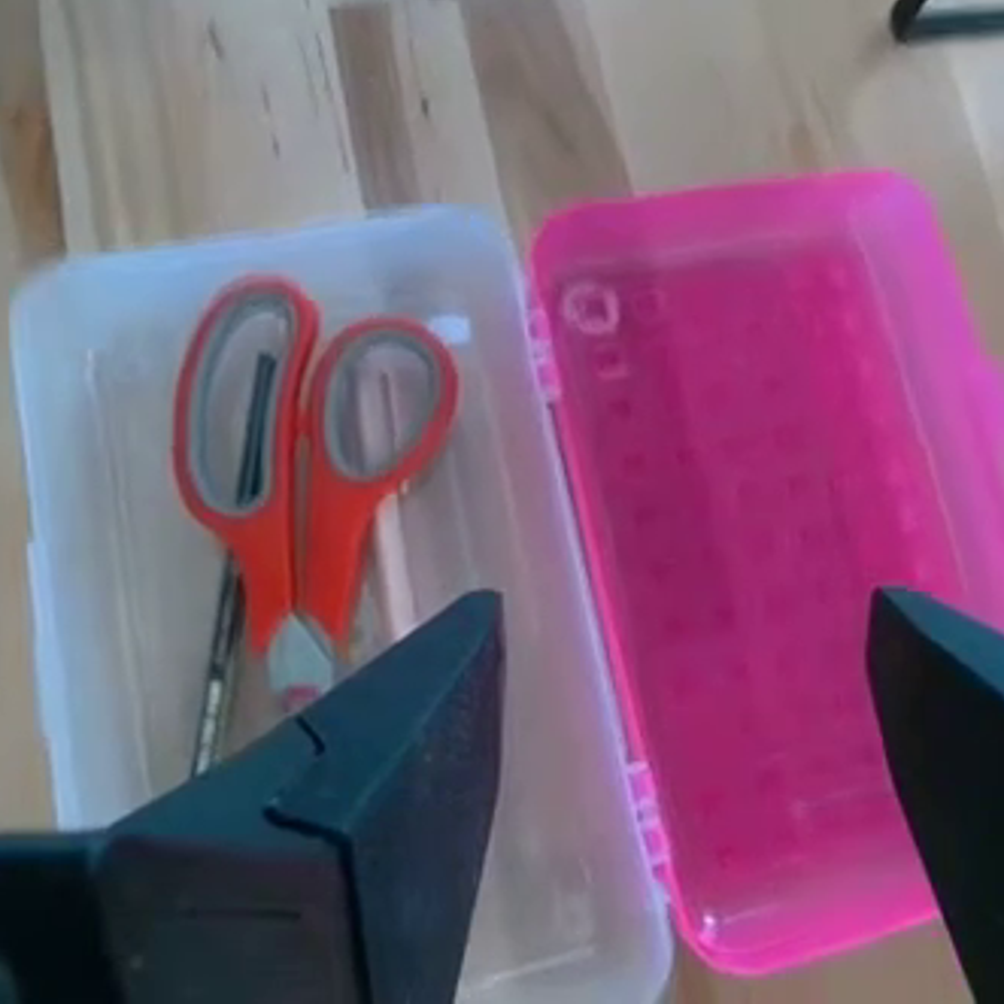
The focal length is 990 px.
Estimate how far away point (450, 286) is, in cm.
29.5
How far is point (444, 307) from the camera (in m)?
0.301
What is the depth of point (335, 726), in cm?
7.2
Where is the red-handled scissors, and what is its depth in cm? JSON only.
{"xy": [292, 532], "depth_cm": 26.2}
